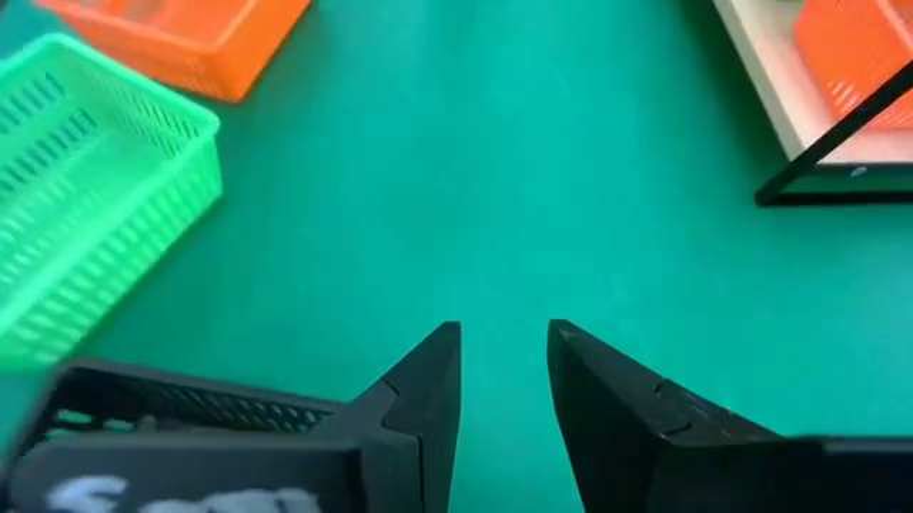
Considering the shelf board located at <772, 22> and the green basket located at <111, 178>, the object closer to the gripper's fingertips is the green basket.
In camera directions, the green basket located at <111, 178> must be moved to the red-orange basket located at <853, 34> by 43.0 cm to the right, 7.8 cm up and 1.8 cm back.
